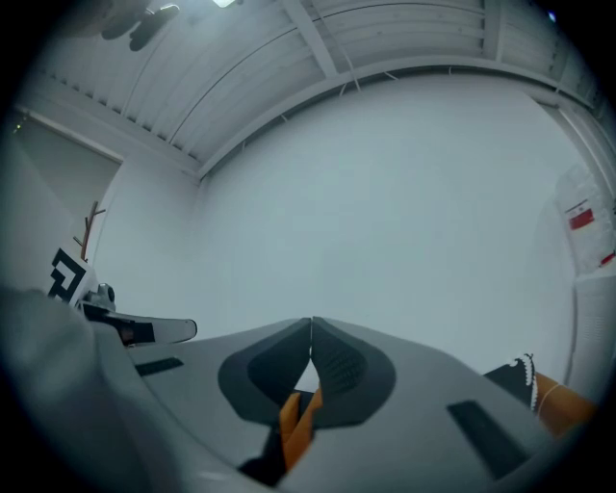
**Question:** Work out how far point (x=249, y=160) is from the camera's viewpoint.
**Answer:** 1.26 m

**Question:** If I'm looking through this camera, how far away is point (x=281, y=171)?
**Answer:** 0.98 m

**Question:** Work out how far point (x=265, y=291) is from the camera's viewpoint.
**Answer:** 0.77 m

